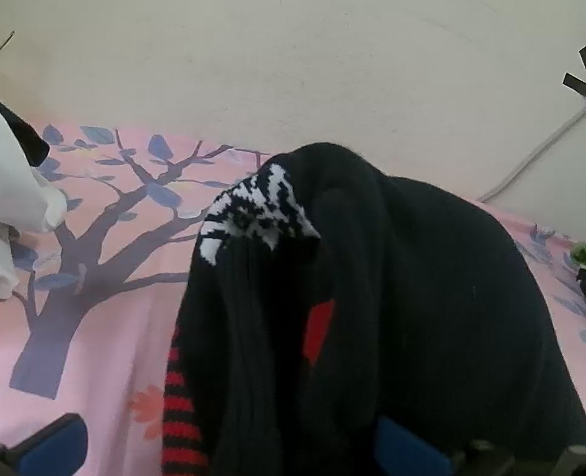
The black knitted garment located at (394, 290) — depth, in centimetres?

Roughly 13.8 centimetres from the viewpoint.

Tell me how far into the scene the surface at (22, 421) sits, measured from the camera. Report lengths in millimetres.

154 millimetres from the camera.

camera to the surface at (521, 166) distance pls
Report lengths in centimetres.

Looks like 59.9 centimetres.

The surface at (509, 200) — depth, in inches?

Approximately 24.6 inches.

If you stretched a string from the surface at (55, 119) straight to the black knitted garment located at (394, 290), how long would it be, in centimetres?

roughly 51.0 centimetres

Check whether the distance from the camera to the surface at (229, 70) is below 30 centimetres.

no

